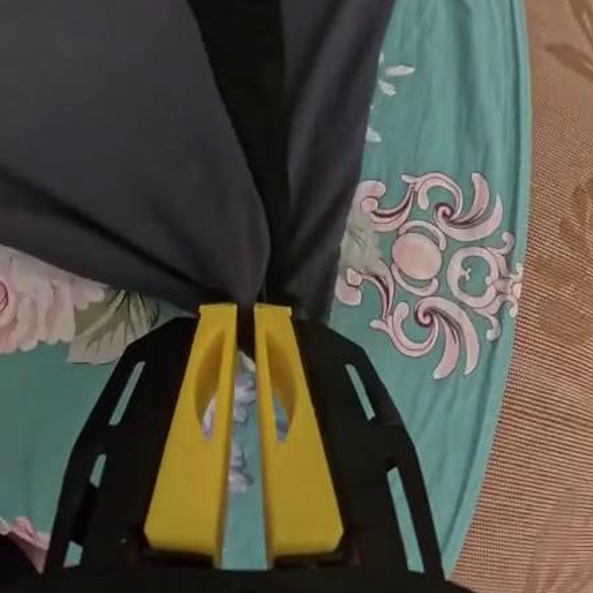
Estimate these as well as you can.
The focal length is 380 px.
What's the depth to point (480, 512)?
249 mm

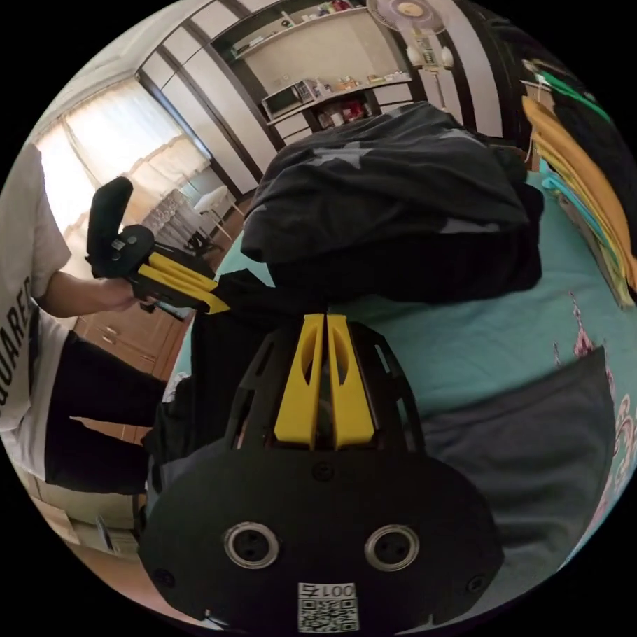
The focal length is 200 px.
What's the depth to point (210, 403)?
272 mm

